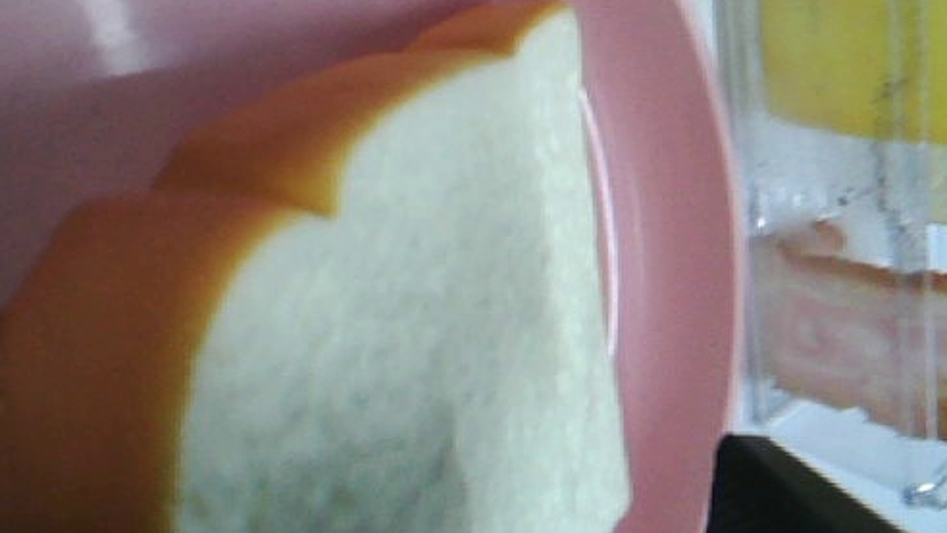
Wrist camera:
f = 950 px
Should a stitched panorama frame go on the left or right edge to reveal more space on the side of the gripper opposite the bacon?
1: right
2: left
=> 2
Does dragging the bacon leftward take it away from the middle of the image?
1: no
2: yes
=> 1
